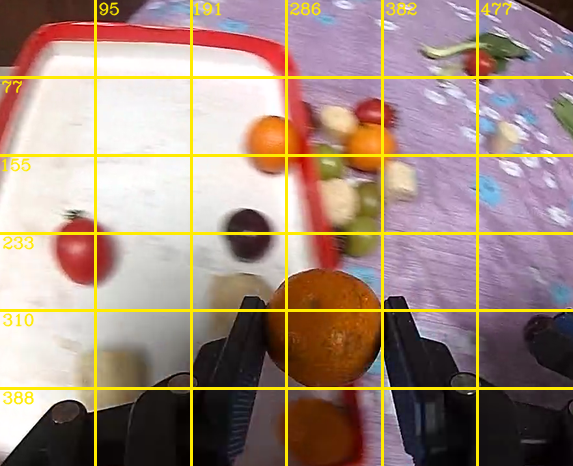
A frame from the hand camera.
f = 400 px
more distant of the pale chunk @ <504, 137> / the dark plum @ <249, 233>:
pale chunk
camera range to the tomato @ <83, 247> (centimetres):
18
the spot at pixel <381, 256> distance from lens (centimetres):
25
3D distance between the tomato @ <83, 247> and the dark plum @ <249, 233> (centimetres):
9
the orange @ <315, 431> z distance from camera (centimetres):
16
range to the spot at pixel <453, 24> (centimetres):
45
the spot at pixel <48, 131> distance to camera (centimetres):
23
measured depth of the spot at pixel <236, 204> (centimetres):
24
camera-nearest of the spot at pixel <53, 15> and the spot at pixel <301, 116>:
spot at pixel <301, 116>
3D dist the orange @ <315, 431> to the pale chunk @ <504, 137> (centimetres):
29
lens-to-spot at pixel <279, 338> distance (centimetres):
11
